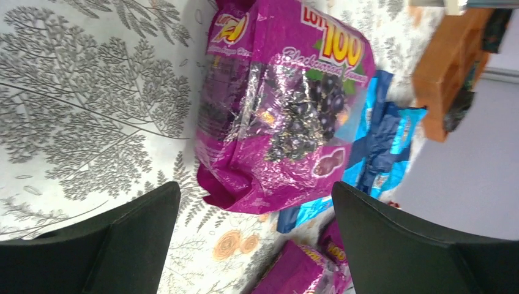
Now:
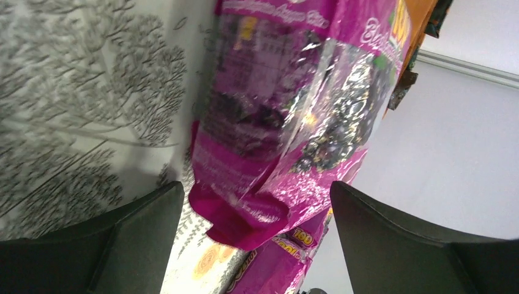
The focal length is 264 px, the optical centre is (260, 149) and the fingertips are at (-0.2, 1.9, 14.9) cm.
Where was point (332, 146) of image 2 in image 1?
[294, 139]
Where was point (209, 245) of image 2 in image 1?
[228, 230]
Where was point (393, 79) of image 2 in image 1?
[354, 89]
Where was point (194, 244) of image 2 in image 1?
[212, 224]
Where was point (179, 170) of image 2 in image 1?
[192, 158]
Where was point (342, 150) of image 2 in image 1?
[305, 143]
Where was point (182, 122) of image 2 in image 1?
[191, 124]
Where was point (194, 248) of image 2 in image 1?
[211, 228]
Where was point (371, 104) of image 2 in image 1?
[318, 106]
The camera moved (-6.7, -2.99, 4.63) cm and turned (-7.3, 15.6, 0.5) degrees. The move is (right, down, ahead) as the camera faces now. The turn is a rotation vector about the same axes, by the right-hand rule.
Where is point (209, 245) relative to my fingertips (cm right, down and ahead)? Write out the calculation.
In image 1: (228, 230)
Lens distortion: small
With the camera's turn undone = (228, 230) rotated by (7.3, -15.6, -0.5) degrees = (153, 199)
Shift in x = 153 - 209 = -56 px
Pixels from centre = 153 - 260 = -107 px
Depth = (focal length × move right - pixels from centre × move ahead) / shift = (264 × (-6.7) - (-107) × 4.63) / (-56) = (-1768.8 - (-495.41)) / (-56) = -1273.39 / (-56) = 22.7 cm
Right of the camera = (x - centre x) × depth / focal length = (209 - 260) × 22.7 / 264 = -4.4 cm
Down from the camera = (y - centre y) × depth / focal length = (245 - 149) × 22.7 / 264 = 8.3 cm
Offset = (right, down, depth) - fingertips = (-4.4, 8.3, 22.7) - (-0.2, 1.9, 14.9) = (-4.2, 6.4, 7.8) cm
Between the fingers? no
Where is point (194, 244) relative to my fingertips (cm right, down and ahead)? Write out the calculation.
In image 1: (212, 224)
Lens distortion: small
With the camera's turn undone = (212, 224) rotated by (7.3, -15.6, -0.5) degrees = (135, 194)
Shift in x = 135 - 194 = -59 px
Pixels from centre = 135 - 260 = -125 px
Depth = (focal length × move right - pixels from centre × move ahead) / shift = (264 × (-6.7) - (-125) × 4.63) / (-59) = (-1768.8 - (-578.75)) / (-59) = -1190.05 / (-59) = 20.2 cm
Right of the camera = (x - centre x) × depth / focal length = (194 - 260) × 20.2 / 264 = -5.0 cm
Down from the camera = (y - centre y) × depth / focal length = (244 - 149) × 20.2 / 264 = 7.3 cm
Offset = (right, down, depth) - fingertips = (-5.0, 7.3, 20.2) - (-0.2, 1.9, 14.9) = (-4.8, 5.4, 5.3) cm
Between the fingers? no
